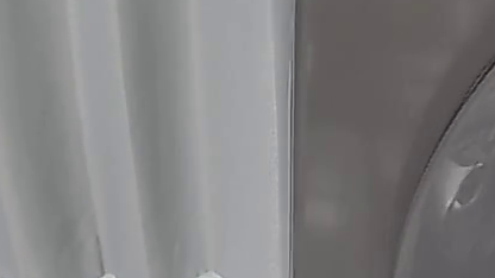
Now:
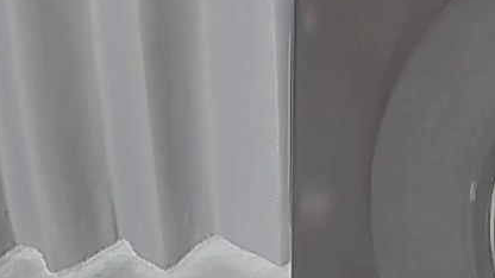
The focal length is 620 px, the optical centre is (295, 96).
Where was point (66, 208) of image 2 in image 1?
[45, 239]
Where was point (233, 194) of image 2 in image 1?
[228, 226]
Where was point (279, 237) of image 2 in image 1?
[277, 275]
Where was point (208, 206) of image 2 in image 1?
[201, 238]
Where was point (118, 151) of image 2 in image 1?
[101, 182]
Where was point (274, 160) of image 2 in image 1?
[273, 195]
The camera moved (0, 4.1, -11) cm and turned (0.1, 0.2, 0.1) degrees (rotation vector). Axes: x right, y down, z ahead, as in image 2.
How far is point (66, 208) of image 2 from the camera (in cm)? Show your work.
Same point in image 1: (45, 239)
Lens distortion: too large to triangulate
Estimated depth: about 106.4 cm
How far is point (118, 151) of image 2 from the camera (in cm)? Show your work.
Same point in image 1: (101, 182)
Lens distortion: too large to triangulate
Estimated depth: about 105.8 cm
